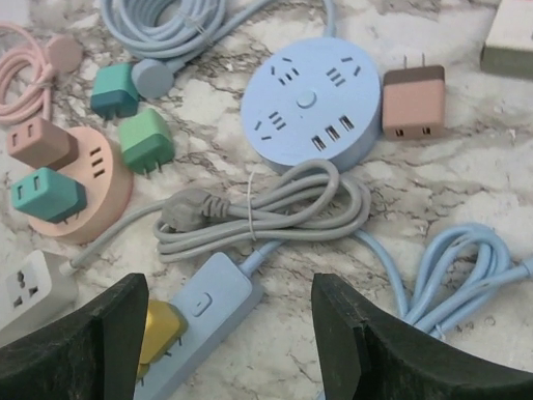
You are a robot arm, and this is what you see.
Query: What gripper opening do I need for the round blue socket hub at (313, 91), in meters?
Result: roughly 0.107 m
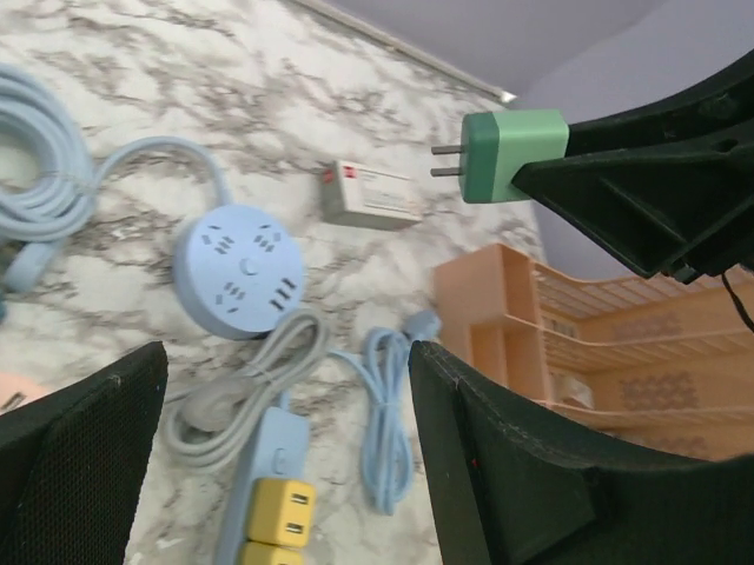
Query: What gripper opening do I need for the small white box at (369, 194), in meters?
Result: roughly 0.062 m
